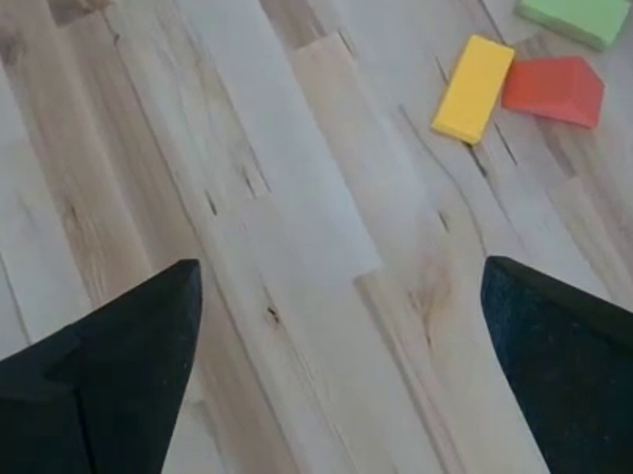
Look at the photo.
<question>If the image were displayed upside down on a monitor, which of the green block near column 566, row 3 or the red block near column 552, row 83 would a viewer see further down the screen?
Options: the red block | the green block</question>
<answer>the green block</answer>
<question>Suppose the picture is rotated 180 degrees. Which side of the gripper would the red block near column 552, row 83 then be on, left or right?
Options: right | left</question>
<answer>left</answer>
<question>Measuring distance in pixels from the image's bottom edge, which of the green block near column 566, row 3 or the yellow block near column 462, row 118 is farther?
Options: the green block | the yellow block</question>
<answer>the green block</answer>
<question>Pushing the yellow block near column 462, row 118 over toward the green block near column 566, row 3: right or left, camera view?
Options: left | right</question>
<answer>right</answer>
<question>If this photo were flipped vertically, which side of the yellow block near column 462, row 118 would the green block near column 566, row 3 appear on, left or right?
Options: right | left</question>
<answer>right</answer>
